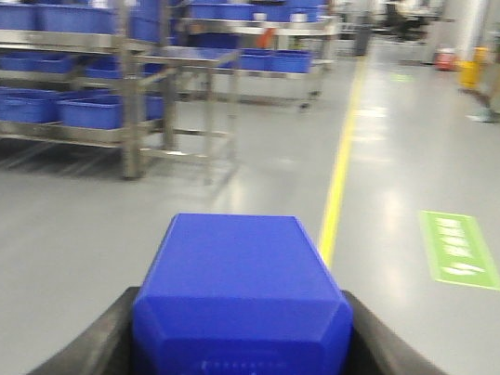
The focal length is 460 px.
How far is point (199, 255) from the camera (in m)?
0.127
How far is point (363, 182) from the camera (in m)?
3.058
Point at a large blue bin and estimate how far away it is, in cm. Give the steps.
Position in the image: (240, 308)
Endpoints: (133, 329), (349, 329)
Size in the image = 349 - 133 = 216 px
Real size ≈ 4.7 cm
Depth = focal length * real size / size in the image = 460 * 4.7 / 216 = 10.0 cm
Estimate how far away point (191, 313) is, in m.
0.102
